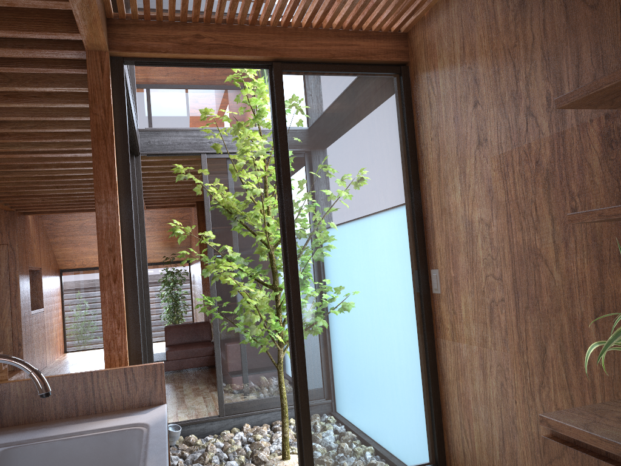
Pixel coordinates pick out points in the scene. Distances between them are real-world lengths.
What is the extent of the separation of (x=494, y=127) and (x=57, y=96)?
2.50m

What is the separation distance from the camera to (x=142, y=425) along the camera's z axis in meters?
1.53

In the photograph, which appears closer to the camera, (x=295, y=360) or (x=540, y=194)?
(x=540, y=194)

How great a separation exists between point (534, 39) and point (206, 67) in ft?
5.12

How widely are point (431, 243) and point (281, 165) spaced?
35.1 inches

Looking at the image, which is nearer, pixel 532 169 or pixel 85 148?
pixel 532 169

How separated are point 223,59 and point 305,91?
0.44 metres

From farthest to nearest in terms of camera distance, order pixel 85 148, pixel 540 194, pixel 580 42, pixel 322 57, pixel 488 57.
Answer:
pixel 85 148
pixel 322 57
pixel 488 57
pixel 540 194
pixel 580 42

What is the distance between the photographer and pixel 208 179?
471cm

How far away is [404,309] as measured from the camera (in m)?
2.88

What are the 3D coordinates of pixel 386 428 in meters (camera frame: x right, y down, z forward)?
(0.35, 1.00, 2.80)

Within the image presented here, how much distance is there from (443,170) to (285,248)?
89 centimetres

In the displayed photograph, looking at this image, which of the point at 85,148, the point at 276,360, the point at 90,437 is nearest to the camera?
the point at 90,437

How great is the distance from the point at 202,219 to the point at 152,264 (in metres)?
3.15

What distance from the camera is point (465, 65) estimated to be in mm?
2451

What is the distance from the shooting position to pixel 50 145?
4191mm

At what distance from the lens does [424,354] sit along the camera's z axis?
290 centimetres

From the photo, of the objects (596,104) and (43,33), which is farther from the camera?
(43,33)

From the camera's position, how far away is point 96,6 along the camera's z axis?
2.11 m

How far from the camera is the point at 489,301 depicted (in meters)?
2.39

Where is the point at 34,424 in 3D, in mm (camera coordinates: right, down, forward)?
(-858, 568, 1622)

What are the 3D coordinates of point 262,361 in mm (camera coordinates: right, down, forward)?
(-495, 1104, 4718)

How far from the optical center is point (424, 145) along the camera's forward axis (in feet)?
9.43
